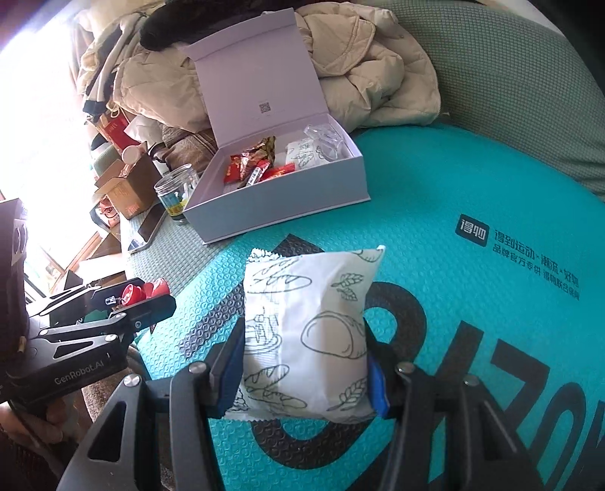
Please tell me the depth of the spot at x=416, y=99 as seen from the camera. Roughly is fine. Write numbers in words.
thirty-three centimetres
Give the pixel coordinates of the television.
not found
